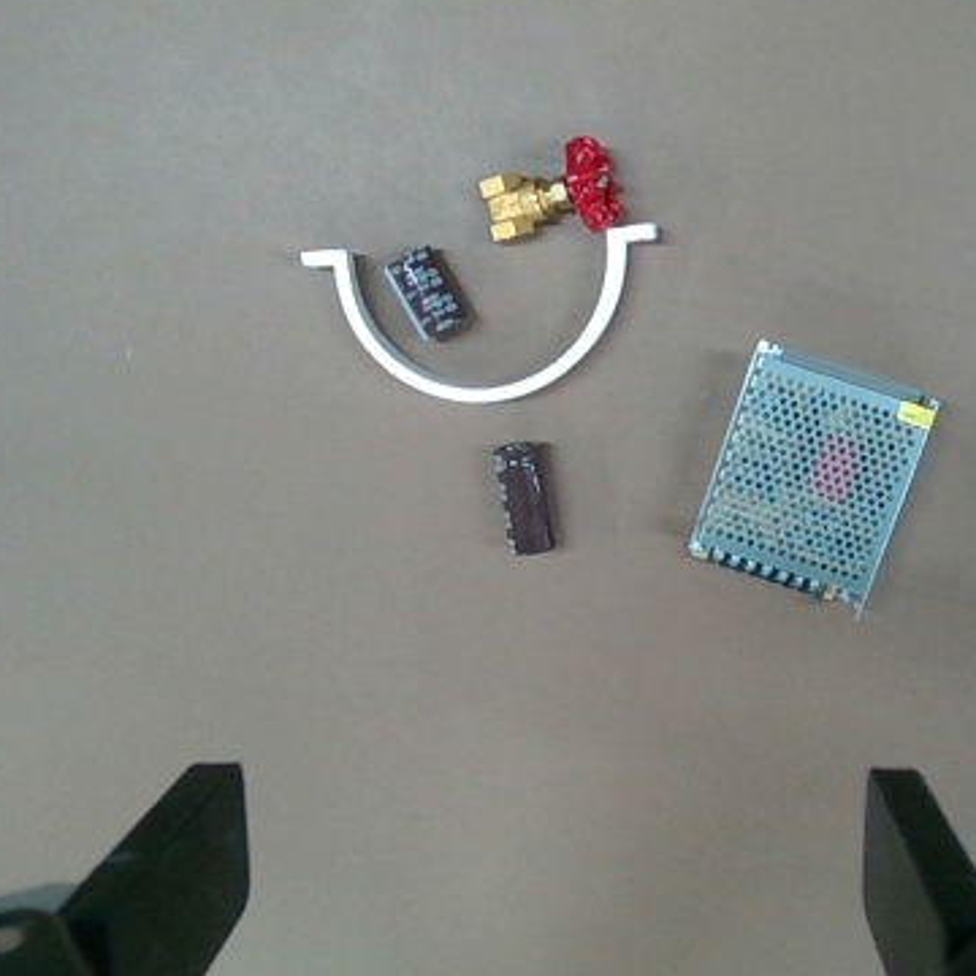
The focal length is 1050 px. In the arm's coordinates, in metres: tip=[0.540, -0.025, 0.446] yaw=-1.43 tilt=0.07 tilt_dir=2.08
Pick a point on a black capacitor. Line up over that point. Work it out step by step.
Black capacitor: pixel (519, 473)
Spot straight below the gripper: (654, 448)
Error right in the image ≈ -0.076 m
Error up in the image ≈ -0.010 m
Image right, in the arm's axes = (cos(yaw), sin(yaw)) = (cos(-1.43), sin(-1.43)) = (0.140, -0.990)
Image up, in the arm's axes = (-sin(yaw), cos(yaw)) = (0.990, 0.140)
Move = error right × image right + error up × image up = -0.076 × (0.140, -0.990) + (-0.010) × (0.990, 0.140) = (-0.021, 0.074) m
Goal = tip + move = (0.540, -0.025) + (-0.021, 0.074) = (0.519, 0.049) m
Length of the move = √((-0.021)² + 0.074²) = 0.077 m
Lined up already (within 0.02 m)? 0.077 ≥ 0.02, so no
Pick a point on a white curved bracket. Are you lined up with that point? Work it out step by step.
White curved bracket: pixel (622, 239)
Spot straight below the gripper: (654, 448)
Error right in the image ≈ -0.015 m
Error up in the image ≈ 0.118 m
Image right, in the arm's axes = (cos(yaw), sin(yaw)) = (cos(-1.43), sin(-1.43)) = (0.140, -0.990)
Image up, in the arm's axes = (-sin(yaw), cos(yaw)) = (0.990, 0.140)
Move = error right × image right + error up × image up = -0.015 × (0.140, -0.990) + 0.118 × (0.990, 0.140) = (0.115, 0.031) m
Goal = tip + move = (0.540, -0.025) + (0.115, 0.031) = (0.655, 0.006) m
Length of the move = √(0.115² + 0.031²) = 0.119 m
Lined up (within 0.02 m)? 0.119 ≥ 0.02, so no
